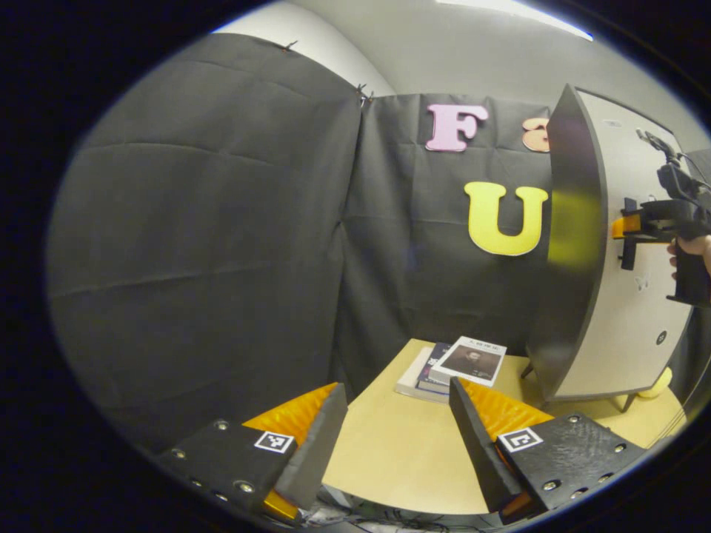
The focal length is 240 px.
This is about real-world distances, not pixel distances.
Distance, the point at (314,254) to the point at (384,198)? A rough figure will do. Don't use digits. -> four hundred seven millimetres
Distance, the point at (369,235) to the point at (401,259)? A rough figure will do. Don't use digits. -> one hundred eighty millimetres
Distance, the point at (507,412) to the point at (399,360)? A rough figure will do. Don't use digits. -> seven hundred eighty-six millimetres
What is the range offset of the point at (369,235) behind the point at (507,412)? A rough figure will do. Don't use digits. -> nine hundred thirty-five millimetres
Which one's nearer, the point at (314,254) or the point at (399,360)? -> the point at (399,360)
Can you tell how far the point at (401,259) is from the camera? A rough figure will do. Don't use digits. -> nine hundred ninety millimetres
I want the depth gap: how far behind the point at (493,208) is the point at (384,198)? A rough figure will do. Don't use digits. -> one hundred eighty-two millimetres
